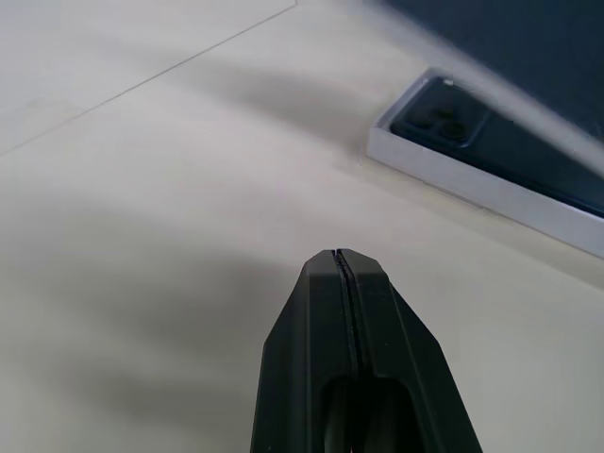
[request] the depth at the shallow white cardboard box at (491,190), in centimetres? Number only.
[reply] 18.5
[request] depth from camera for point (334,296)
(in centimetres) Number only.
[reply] 7.0
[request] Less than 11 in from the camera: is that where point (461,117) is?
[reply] Yes
